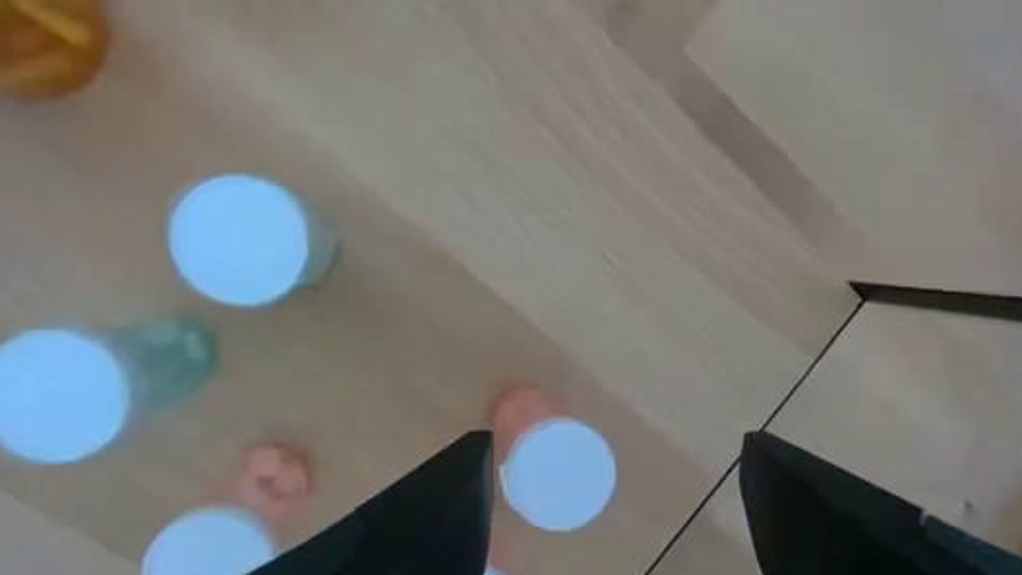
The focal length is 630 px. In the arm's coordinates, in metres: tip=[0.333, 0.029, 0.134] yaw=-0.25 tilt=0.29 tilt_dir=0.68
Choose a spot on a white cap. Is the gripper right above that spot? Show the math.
White cap: at (53, 380)
Where the gripper would land: (546, 366)
Offset right in the picture ≈ -0.108 m
Offset up in the picture ≈ 0.010 m (measured parallel to the ground, though from here the point appears below the landing spot)
Picture right, in the arm's axes = (cos(yaw), sin(yaw)) = (cos(-0.25), sin(-0.25)) = (0.969, -0.247)
Picture up, in the arm's axes = (-sin(yaw), cos(yaw)) = (0.247, 0.969)
Move = offset right · picture right + offset up · picture up = -0.108 · (0.969, -0.247) + 0.010 · (0.247, 0.969) = (-0.102, 0.036) m
Goal = tip + move = (0.333, 0.029) + (-0.102, 0.036) = (0.231, 0.065) m
Length of the move = √((-0.102)² + 0.036²) = 0.108 m
Lined up (within 0.02 m)? 0.108 ≥ 0.02, so no
